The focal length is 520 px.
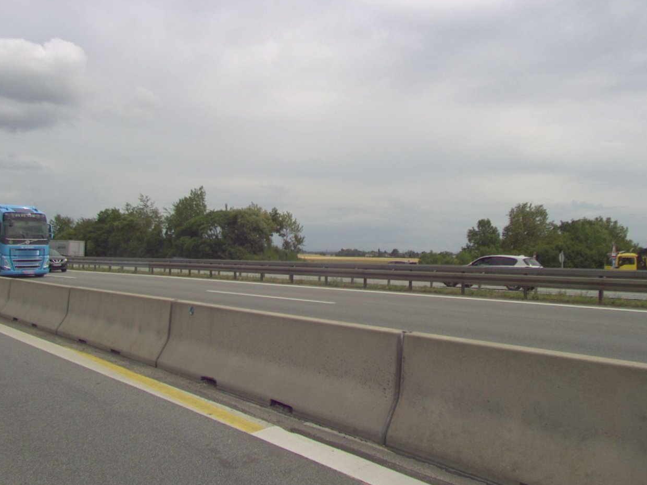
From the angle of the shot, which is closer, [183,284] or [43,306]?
[43,306]

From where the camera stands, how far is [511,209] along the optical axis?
71828 millimetres

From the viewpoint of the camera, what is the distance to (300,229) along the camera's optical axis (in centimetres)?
7394

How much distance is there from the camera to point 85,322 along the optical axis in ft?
26.5

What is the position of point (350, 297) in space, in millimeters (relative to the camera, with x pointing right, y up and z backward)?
(832, -1713, -16802)

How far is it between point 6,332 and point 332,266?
13.6 m

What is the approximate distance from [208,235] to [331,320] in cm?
6124

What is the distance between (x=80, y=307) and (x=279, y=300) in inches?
311

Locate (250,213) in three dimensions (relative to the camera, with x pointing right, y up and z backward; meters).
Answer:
(-10.58, 4.09, -73.99)

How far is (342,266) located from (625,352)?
43.9ft

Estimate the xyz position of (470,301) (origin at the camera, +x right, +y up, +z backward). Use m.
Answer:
(4.32, -1.69, -15.84)

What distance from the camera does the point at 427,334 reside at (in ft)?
31.0

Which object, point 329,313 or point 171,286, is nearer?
point 329,313

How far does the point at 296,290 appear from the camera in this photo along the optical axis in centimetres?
1975

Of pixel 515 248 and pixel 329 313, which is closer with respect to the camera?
pixel 329 313

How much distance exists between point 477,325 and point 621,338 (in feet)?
7.98

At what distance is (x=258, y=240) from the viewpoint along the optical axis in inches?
2749

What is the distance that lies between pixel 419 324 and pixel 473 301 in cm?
579

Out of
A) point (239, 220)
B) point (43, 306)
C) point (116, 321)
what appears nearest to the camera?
point (116, 321)

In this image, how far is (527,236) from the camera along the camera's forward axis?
241 feet

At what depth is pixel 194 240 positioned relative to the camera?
230 ft

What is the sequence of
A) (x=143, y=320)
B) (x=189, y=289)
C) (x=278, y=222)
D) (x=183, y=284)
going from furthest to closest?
(x=278, y=222) > (x=183, y=284) > (x=189, y=289) > (x=143, y=320)

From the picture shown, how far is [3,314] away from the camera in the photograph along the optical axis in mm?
10697
